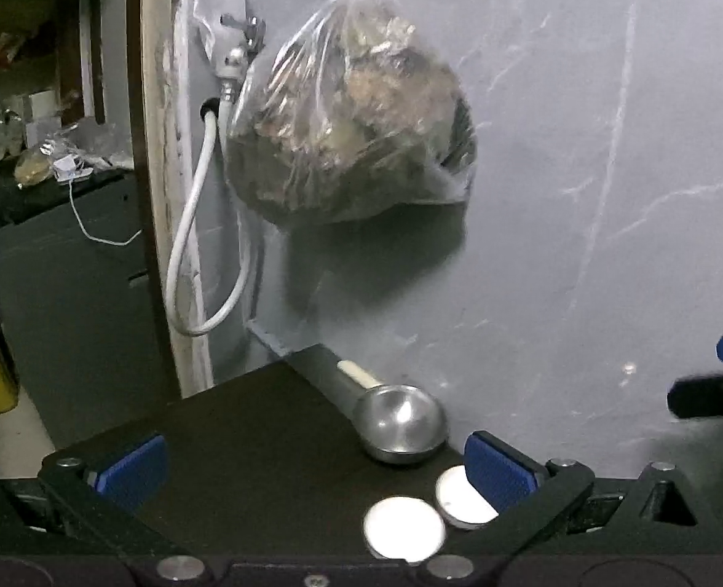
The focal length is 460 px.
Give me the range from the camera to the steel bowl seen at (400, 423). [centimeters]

about 58.5 centimeters

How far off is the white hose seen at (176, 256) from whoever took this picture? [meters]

about 0.636 meters

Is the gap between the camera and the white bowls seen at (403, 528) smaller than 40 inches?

yes

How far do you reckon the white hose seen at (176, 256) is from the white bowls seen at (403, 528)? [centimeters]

about 48.2 centimeters

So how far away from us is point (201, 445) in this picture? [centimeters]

about 54.5 centimeters

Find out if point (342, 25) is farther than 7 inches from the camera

yes

